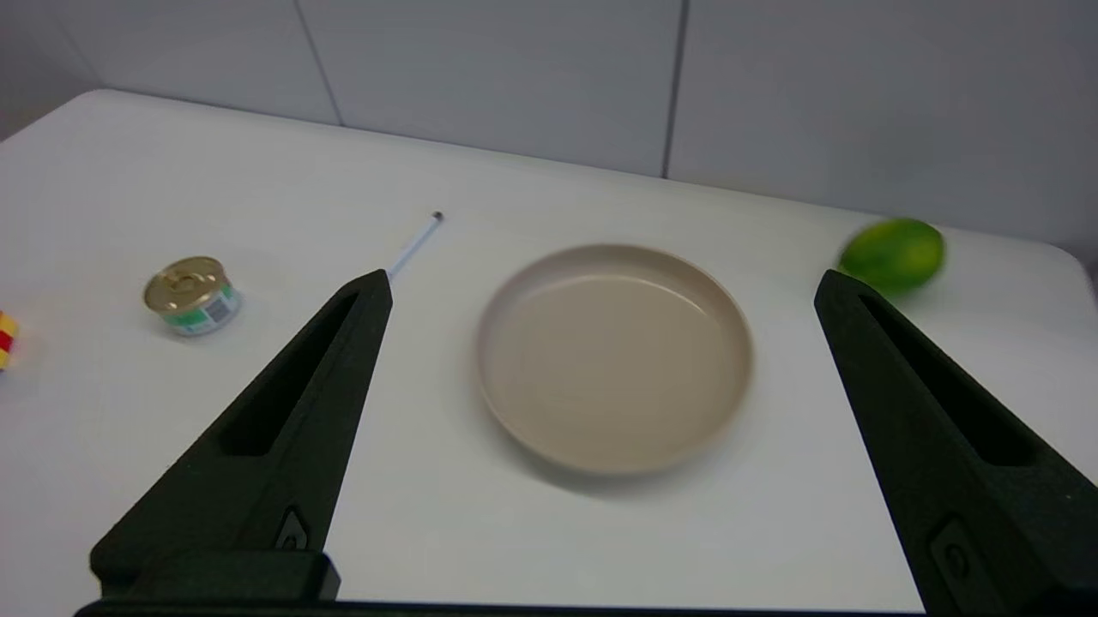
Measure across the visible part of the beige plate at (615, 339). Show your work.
Actual span ~ 20.7 cm
Edge pixels: (477, 359), (751, 359)
Span in pixels = 751 - 477 = 274 px
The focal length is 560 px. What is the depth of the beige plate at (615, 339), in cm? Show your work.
Depth = focal length * actual span / span in pixels = 560 * 20.7 / 274 = 42.3 cm
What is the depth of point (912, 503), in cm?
9.0
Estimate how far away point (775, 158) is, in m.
0.53
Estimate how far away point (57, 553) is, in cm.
36.6
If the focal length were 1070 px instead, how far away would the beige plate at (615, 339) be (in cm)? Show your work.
Depth = focal length * actual span / span in pixels = 1070 * 20.7 / 274 = 80.8 cm
